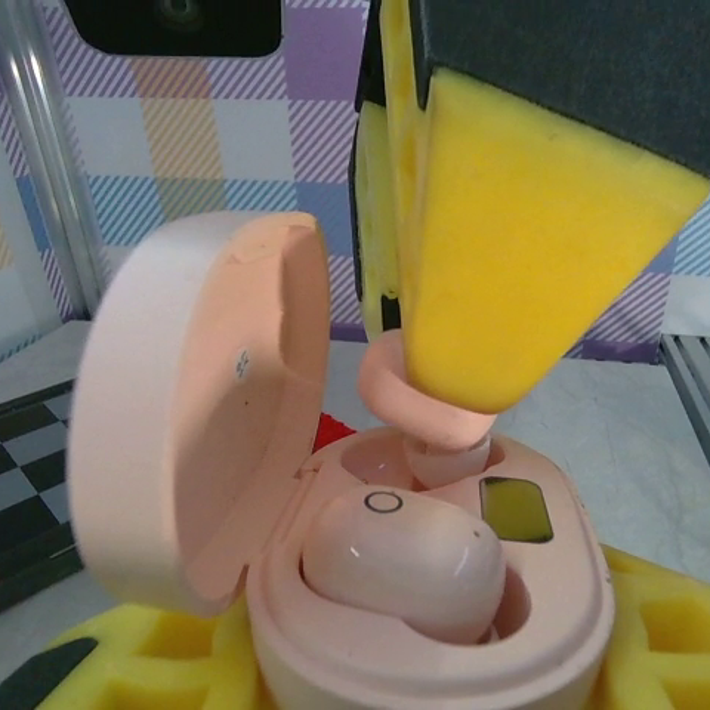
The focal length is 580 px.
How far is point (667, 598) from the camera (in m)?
0.069
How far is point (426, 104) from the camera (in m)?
0.062
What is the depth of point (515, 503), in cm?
7.7
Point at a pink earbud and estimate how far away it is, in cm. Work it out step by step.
Position in the image: (404, 555)
Opposite edges: (313, 523), (501, 593)
Span in the image = sqrt((501 - 313)**2 + (593 - 523)**2) = 201 px
Real span ~ 2.2 cm
Depth = focal length * real span / span in the image = 580 * 2.2 / 201 = 6.3 cm
